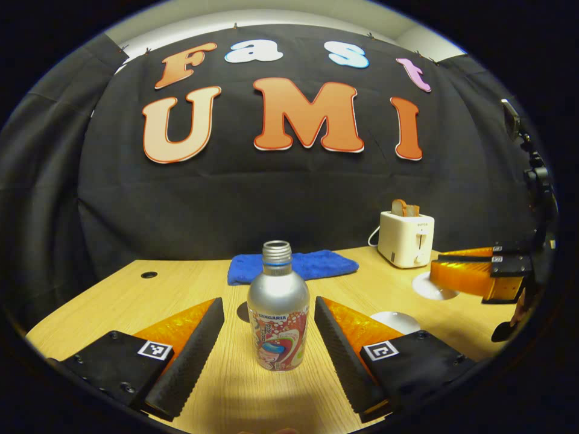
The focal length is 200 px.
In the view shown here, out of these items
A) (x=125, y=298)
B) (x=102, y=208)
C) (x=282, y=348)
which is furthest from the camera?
(x=102, y=208)

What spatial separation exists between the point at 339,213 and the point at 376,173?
22.3 cm

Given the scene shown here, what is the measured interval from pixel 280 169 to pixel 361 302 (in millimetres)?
481

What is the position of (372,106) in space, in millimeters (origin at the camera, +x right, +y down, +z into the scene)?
(351, -497, 606)

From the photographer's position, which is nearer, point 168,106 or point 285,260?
point 285,260

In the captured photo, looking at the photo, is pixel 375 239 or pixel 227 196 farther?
pixel 375 239

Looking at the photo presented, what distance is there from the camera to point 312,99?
567 millimetres

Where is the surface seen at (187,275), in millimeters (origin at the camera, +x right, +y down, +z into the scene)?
(-288, 192, 475)

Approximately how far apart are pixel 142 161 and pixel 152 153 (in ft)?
0.163

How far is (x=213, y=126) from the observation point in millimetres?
527

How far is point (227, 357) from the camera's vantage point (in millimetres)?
199

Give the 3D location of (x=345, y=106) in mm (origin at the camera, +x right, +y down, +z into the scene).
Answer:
(223, -464, 593)

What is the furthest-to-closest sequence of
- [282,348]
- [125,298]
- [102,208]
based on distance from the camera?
[102,208]
[125,298]
[282,348]

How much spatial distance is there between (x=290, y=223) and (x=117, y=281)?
0.601 m

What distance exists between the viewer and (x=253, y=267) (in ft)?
1.640

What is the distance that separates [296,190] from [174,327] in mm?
573

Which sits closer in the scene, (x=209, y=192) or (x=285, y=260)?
(x=285, y=260)

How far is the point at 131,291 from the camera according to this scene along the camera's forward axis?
0.332 m

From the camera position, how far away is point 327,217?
0.670 m

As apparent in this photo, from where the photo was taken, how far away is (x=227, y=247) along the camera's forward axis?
24.08 inches

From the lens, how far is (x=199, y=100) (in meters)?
0.506

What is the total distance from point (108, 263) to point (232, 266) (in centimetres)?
58.6

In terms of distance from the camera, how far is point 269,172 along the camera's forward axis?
1.923ft
